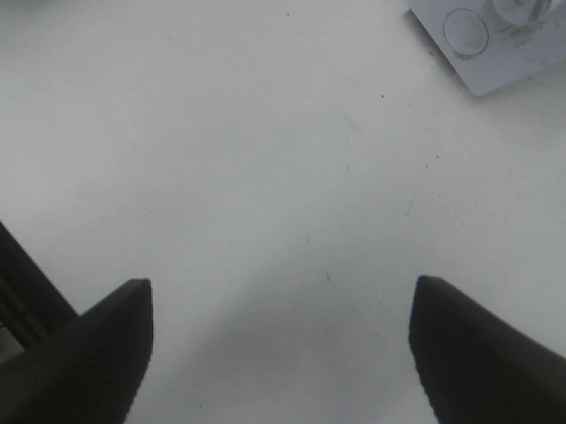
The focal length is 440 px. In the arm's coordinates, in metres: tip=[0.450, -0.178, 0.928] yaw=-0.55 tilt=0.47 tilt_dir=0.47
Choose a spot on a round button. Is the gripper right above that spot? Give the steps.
Round button: pixel (466, 34)
Where the gripper would land: (204, 249)
Gap right in the image ~ 0.174 m
Gap up in the image ~ 0.151 m
Image right, in the arm's axes = (cos(yaw), sin(yaw)) = (cos(-0.55), sin(-0.55)) = (0.853, -0.523)
Image up, in the arm's axes = (-sin(yaw), cos(yaw)) = (0.523, 0.853)
Move = gap right * image right + gap up * image up = 0.174 * (0.853, -0.523) + 0.151 * (0.523, 0.853) = (0.227, 0.038) m
New position = tip + move = (0.450, -0.178) + (0.227, 0.038) = (0.677, -0.140) m
Length of the move = sqrt(0.227**2 + 0.038**2) = 0.230 m
Lined up (within 0.02 m)? 0.230 >= 0.02, so no
